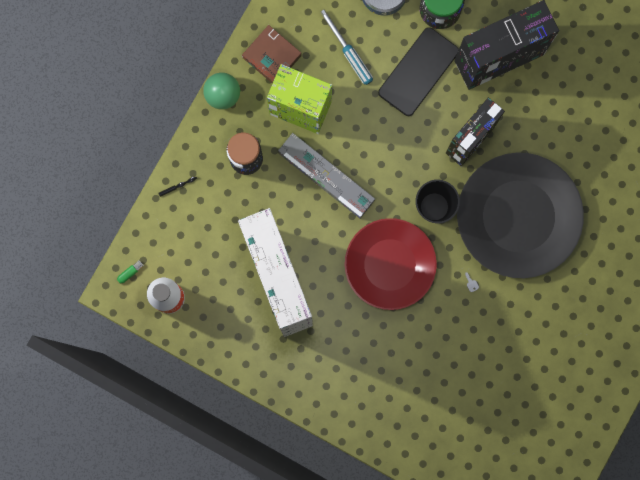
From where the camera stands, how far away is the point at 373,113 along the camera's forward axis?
9.817 ft

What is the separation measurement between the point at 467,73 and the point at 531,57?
12.6 cm

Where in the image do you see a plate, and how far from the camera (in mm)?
(520, 215), 2969 mm

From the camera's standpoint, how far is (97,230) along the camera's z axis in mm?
3715

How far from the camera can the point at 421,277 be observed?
2.950m

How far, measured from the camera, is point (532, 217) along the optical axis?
2.969 meters

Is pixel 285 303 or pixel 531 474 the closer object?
pixel 285 303

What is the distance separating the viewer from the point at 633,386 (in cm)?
294.2

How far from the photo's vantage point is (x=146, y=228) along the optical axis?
9.746 feet

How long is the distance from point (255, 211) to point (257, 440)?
84.8 centimetres

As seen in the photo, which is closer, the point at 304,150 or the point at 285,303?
the point at 285,303

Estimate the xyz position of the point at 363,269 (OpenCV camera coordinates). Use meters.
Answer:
(0.078, 0.053, 2.958)

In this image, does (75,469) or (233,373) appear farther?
(75,469)

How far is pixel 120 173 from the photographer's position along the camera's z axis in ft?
12.233

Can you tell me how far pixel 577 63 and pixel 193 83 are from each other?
3.500ft

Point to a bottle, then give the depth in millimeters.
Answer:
[165,295], 2810 millimeters

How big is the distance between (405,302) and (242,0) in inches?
43.85

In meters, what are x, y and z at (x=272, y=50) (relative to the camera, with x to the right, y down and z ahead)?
(-0.086, -0.344, 2.977)

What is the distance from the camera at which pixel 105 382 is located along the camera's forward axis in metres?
2.765
